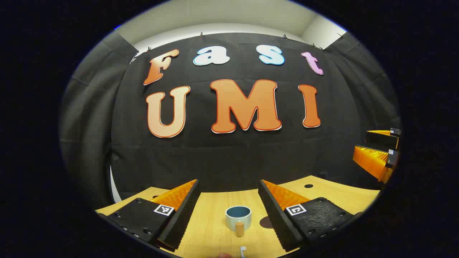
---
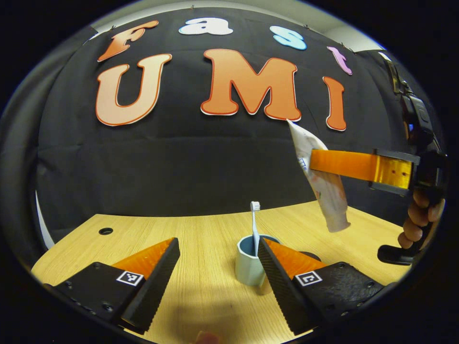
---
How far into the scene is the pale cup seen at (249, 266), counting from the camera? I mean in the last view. about 225 millimetres
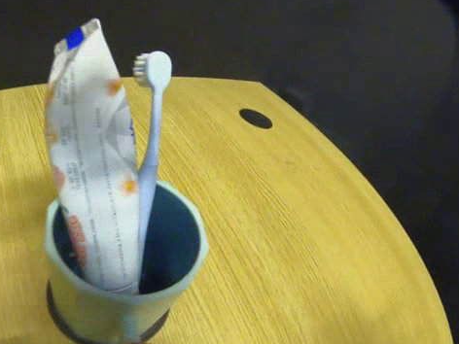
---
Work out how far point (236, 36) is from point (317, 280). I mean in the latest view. about 410 millimetres
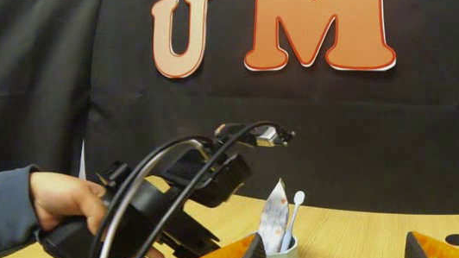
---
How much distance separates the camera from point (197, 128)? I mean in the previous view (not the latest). about 403 millimetres
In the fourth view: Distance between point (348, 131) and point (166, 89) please about 579 millimetres
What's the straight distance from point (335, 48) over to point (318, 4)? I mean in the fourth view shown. about 124 millimetres
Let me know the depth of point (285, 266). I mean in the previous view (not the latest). about 288 millimetres
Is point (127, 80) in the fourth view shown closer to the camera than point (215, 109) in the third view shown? no
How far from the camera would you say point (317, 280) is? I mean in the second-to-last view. about 295 millimetres
